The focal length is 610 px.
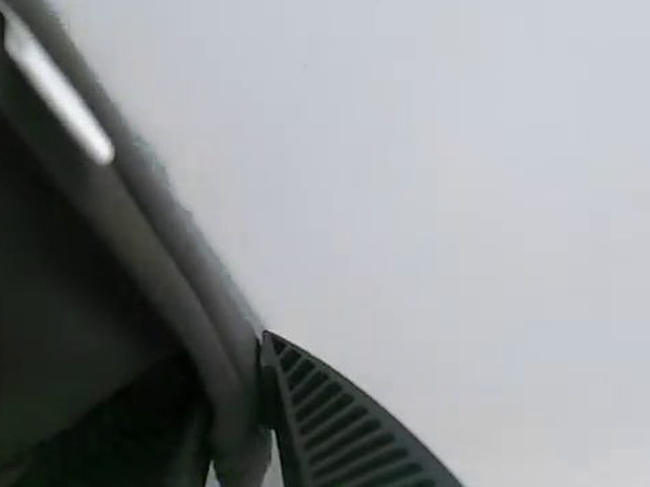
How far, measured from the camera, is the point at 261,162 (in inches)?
16.06

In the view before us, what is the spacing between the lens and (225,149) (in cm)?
41.0

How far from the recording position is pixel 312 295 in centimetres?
46.8

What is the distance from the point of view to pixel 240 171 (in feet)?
1.368

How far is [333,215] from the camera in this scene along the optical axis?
41.9 centimetres

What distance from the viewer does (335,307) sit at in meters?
0.468

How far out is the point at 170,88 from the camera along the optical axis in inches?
15.46
